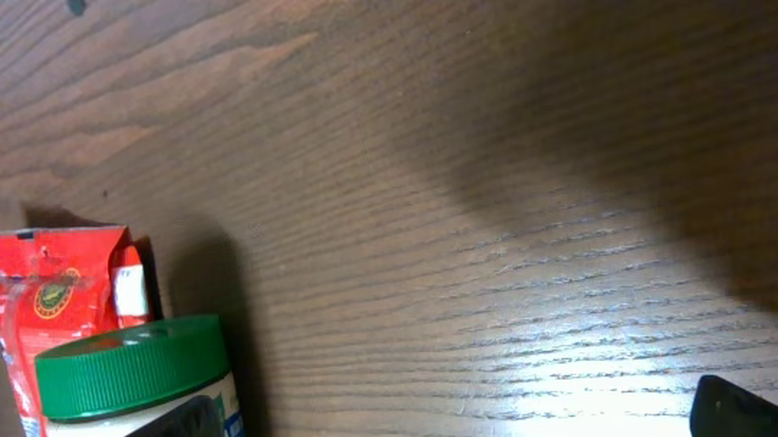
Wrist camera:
1. In which direction, right or left, would the red packet at (66, 295) travel across the frame if it were taken away from the middle? Return JSON.
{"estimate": "left"}
2. To measure how far the jar at (121, 375) is from the gripper, holding the tape's zero end at the gripper, which way would the tape run as seen from the camera, left or right? Return JSON.
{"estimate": "left"}
3. Rejecting the object shown lower in the frame, which of the jar at (121, 375) or the red packet at (66, 295) would be chosen? Return JSON.
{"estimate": "the red packet"}
